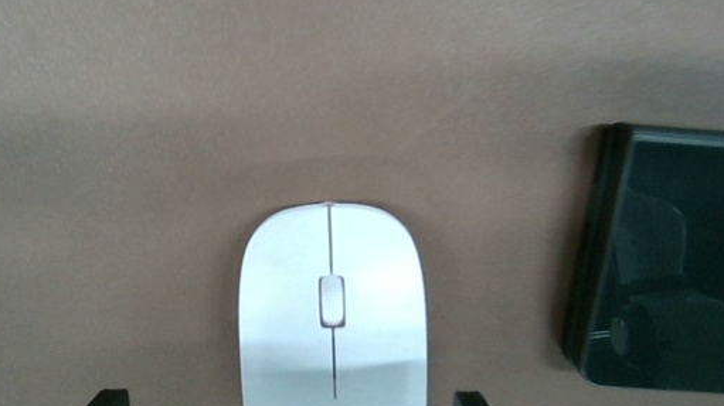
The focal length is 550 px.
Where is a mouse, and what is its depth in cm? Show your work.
Pixel: (332, 287)
Edges: (239, 359), (426, 354)
Apparent size = √((426 - 239)² + (359 - 354)²) = 187 px
True size ≈ 5.6 cm
Depth = focal length × true size / apparent size = 550 × 5.6 / 187 = 16.5 cm
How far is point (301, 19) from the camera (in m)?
0.16
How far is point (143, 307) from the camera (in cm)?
18.3
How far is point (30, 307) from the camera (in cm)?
18.3
